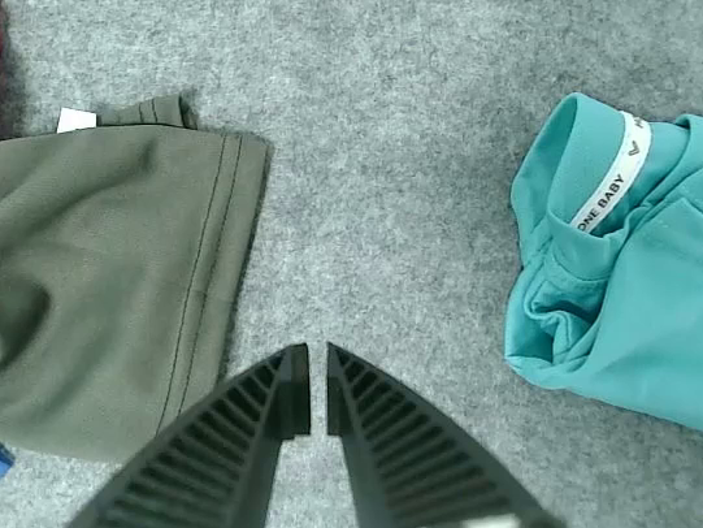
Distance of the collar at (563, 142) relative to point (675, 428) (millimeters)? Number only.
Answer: 125
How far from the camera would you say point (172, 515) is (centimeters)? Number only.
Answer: 8.2
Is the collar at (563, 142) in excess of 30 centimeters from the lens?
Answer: No.
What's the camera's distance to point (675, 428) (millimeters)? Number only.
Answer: 241
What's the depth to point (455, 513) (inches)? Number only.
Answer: 3.3
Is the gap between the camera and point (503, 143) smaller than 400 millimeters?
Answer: Yes.
